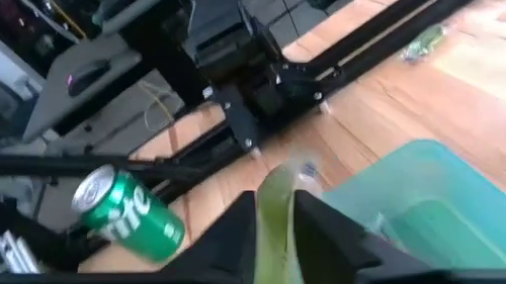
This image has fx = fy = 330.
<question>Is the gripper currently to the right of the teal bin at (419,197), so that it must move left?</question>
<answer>Nope</answer>
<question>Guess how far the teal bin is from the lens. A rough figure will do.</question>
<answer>278 millimeters</answer>
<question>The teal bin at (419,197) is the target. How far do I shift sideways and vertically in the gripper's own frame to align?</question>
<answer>Right by 136 millimeters; down by 82 millimeters</answer>
